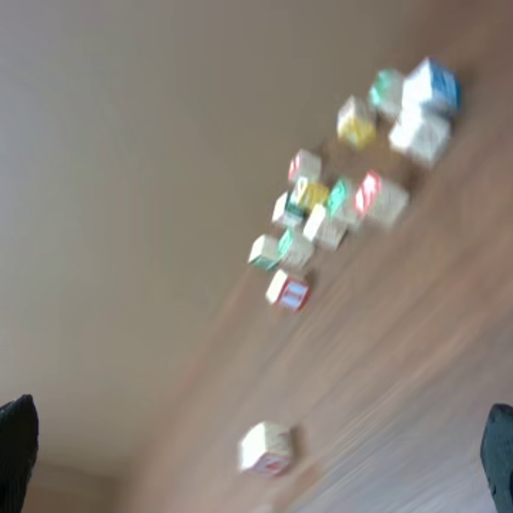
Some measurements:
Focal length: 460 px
<question>If the gripper moves right, does it get farther from the plain whitish cube at x=324, y=228?</question>
<answer>no</answer>
<question>Ignoring horizontal offset, is the plain whitish cube at x=324, y=228 down or up from the stray cube at x=267, y=451 in the frame?</question>
<answer>up</answer>
